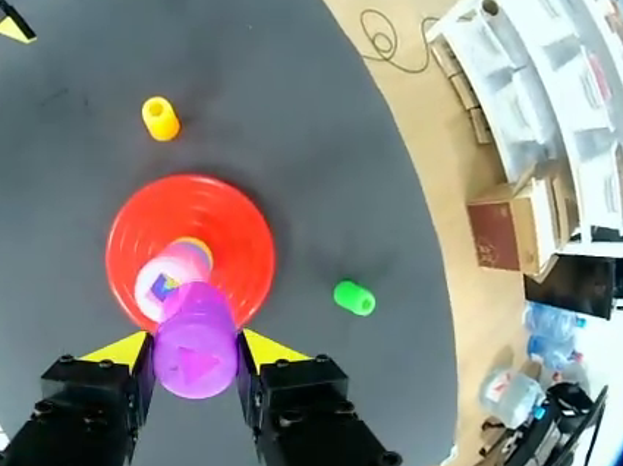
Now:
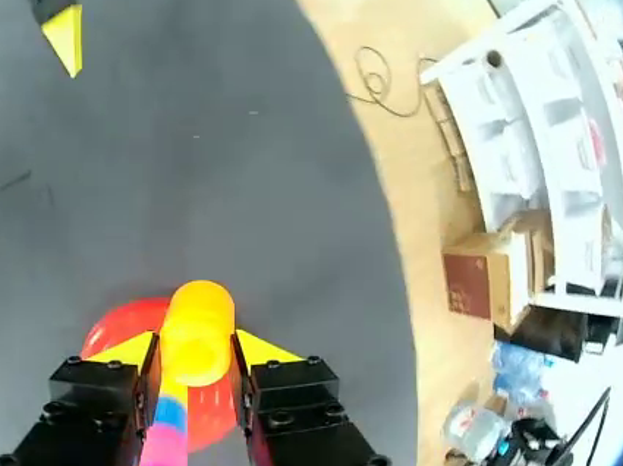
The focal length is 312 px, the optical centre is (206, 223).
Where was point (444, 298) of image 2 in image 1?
[473, 251]
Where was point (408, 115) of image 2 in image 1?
[418, 71]
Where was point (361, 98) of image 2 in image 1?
[370, 57]
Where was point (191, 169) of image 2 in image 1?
[205, 68]
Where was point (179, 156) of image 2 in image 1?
[195, 59]
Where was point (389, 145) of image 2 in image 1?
[402, 100]
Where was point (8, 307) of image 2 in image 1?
[42, 207]
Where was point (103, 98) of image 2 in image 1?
[128, 27]
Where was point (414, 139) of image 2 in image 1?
[426, 94]
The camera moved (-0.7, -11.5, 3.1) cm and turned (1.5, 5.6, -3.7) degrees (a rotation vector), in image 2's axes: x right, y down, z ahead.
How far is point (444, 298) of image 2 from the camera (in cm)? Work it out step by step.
Same point in image 1: (473, 251)
Lens distortion: too large to triangulate
Depth ≈ 108.1 cm
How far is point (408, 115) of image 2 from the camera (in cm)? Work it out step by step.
Same point in image 1: (418, 71)
Lens distortion: too large to triangulate
Depth ≈ 108.5 cm
